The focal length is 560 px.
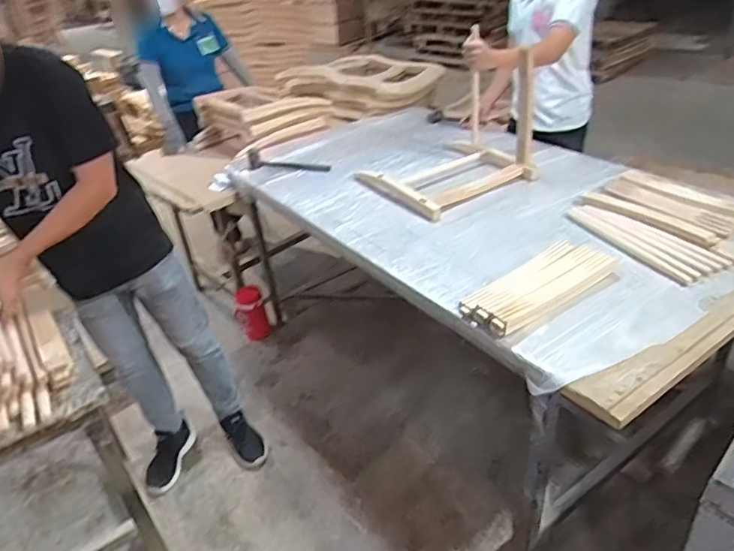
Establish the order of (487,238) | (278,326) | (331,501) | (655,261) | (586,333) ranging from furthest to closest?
(278,326) → (331,501) → (487,238) → (655,261) → (586,333)

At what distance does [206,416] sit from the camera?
199.9 cm

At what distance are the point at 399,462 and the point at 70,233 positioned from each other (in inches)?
50.19

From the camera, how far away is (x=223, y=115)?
8.102ft

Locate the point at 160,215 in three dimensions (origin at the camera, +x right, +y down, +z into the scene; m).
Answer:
(-0.957, -0.277, 2.586)

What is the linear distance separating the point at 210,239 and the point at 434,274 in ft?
5.339

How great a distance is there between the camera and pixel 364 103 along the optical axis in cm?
249.0

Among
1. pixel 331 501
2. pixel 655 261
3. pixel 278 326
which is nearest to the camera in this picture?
pixel 655 261

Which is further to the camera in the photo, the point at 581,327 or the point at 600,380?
the point at 581,327

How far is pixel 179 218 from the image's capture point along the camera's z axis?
265.6 cm

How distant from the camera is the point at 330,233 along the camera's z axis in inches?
64.98

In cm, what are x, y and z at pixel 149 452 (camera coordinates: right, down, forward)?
(-73.7, 59.9, 188.8)

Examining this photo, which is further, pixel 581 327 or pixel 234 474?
pixel 234 474

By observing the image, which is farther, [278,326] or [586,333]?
[278,326]

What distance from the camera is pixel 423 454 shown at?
1932 millimetres

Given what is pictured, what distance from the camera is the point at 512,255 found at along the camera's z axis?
1492mm

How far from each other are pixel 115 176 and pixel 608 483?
158.9cm

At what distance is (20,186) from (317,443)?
124.5 cm

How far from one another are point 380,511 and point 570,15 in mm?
1630

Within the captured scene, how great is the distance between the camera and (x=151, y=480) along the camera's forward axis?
188.7 centimetres

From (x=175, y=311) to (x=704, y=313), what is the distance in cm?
134.8

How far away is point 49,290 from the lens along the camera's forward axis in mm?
1473

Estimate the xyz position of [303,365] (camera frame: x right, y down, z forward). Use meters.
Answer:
(-0.251, 0.355, 2.206)
